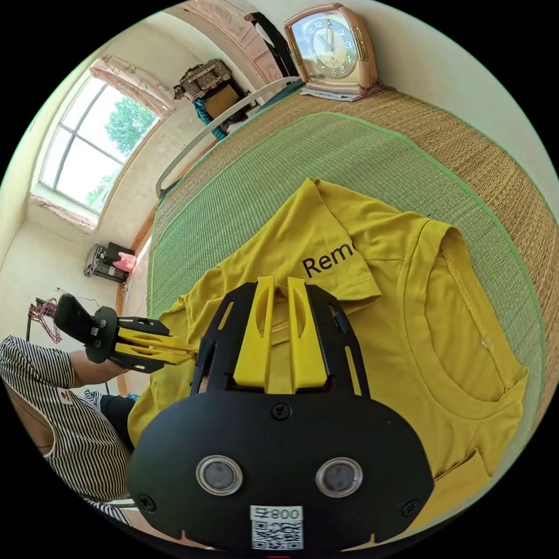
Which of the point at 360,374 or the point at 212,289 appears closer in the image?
the point at 360,374

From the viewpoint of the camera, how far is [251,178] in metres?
0.298

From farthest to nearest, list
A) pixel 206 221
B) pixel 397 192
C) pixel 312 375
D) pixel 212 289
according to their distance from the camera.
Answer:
1. pixel 206 221
2. pixel 212 289
3. pixel 397 192
4. pixel 312 375

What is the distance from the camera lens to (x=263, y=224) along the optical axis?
239mm

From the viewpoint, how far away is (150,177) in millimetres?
1762

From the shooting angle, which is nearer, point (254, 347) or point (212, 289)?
point (254, 347)

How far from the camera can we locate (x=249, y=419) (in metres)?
0.040

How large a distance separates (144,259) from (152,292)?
2602mm

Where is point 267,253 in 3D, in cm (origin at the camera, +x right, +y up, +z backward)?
(-1.5, 3.3, -20.8)

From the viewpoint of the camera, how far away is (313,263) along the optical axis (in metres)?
0.176

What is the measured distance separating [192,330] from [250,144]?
467 mm

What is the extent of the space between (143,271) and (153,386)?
253.6 cm

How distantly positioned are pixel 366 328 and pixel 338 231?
0.107 m

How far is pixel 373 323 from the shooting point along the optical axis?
138 millimetres

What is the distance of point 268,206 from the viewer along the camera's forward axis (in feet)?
0.816

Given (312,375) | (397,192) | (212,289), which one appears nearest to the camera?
(312,375)

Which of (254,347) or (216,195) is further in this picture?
(216,195)

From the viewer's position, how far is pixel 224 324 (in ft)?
0.262

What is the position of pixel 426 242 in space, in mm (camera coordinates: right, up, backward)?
(142, 37, -121)

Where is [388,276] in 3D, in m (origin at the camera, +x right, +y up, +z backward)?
(0.105, 0.003, -0.140)

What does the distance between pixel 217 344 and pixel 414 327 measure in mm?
160

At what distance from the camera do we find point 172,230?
40.9 cm

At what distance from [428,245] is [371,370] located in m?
0.132
